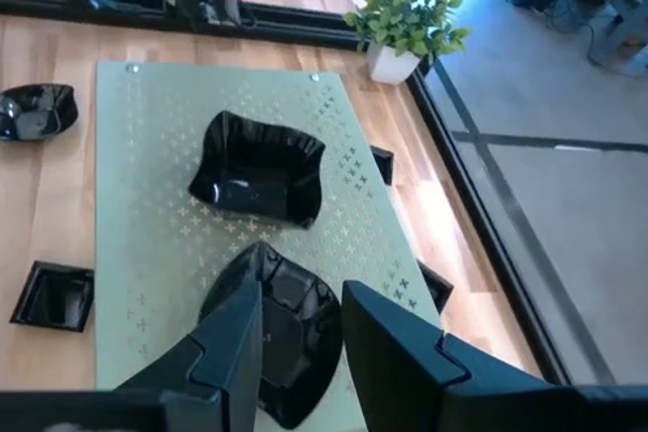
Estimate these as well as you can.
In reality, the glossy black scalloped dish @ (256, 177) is 8.4 centimeters wide.
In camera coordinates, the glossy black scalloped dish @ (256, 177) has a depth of 33.0 centimeters.
